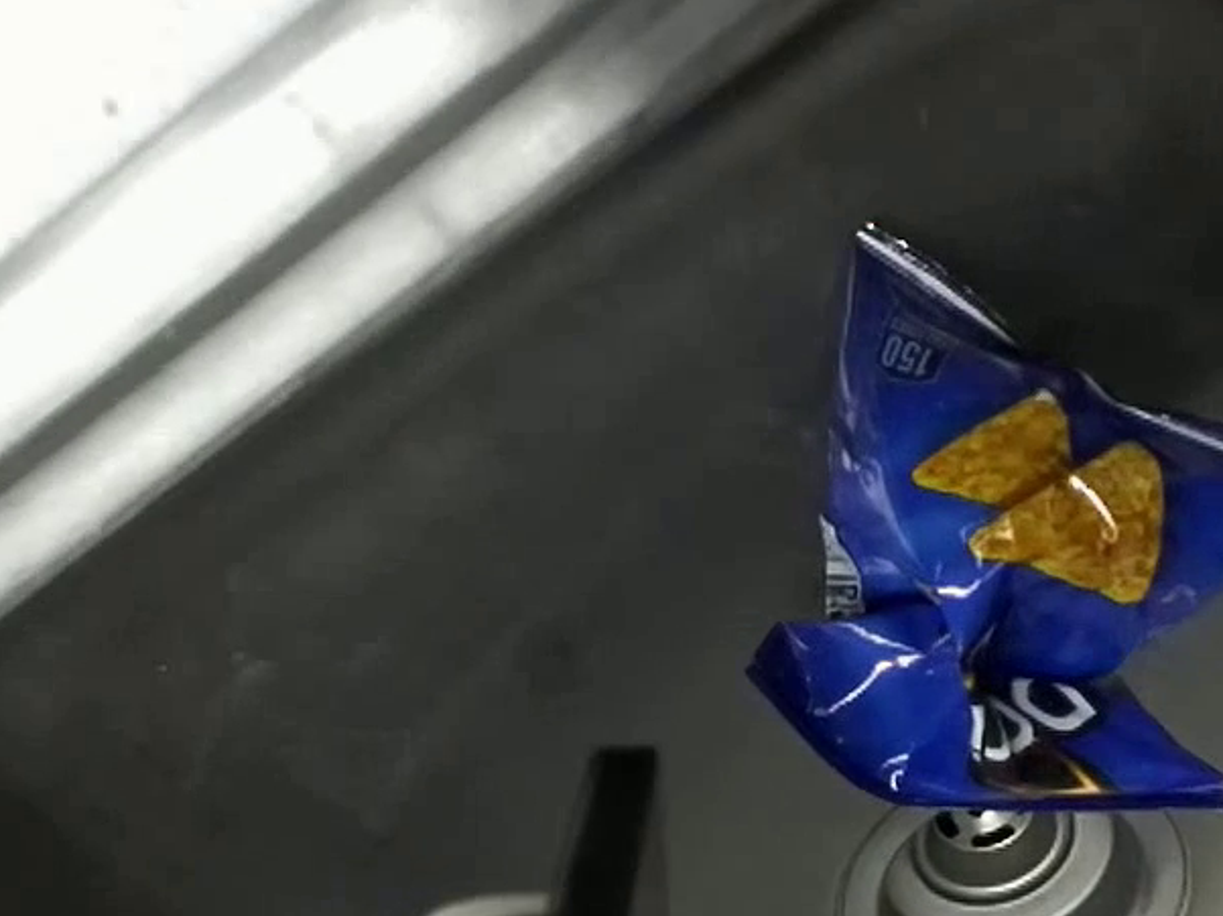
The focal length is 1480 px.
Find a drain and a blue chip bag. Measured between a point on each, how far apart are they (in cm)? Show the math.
Drain: at (1006, 904), depth ≈ 50.5 cm
Blue chip bag: at (1043, 514), depth ≈ 34.0 cm
Difference across the image ≈ 12.2 cm
Depth difference = 50.5 - 34.0 = 16.5 cm
Total distance = √(difference across the image² + depth difference²) = √(12.2² + 16.5²) = 20.5 cm
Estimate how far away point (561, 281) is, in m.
0.360
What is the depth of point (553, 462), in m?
0.382
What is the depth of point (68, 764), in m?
0.386
